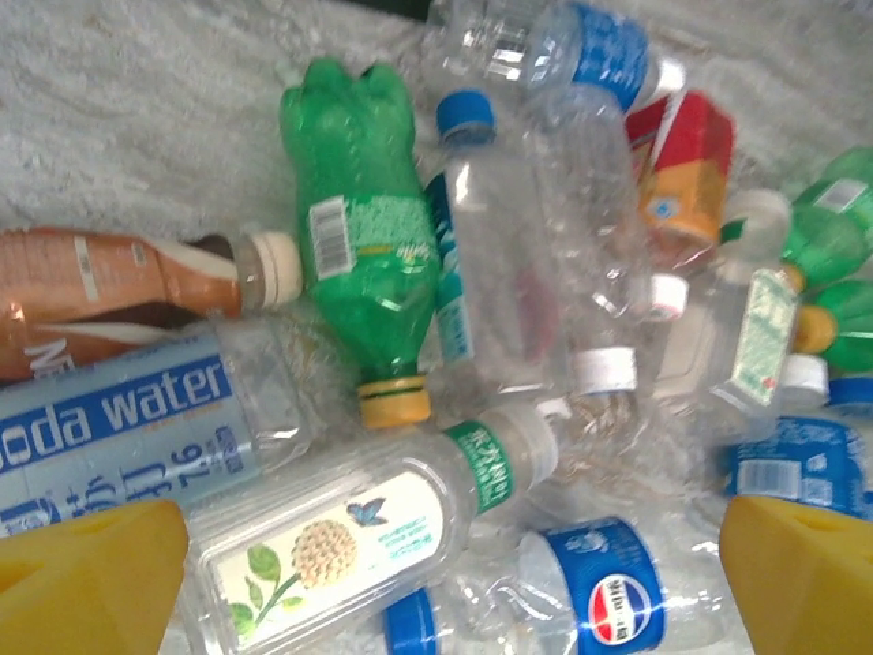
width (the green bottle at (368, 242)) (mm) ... 55
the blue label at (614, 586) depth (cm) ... 21.5
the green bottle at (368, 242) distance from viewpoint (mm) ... 215
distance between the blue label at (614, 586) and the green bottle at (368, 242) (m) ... 0.170
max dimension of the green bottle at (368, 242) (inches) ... 6.2
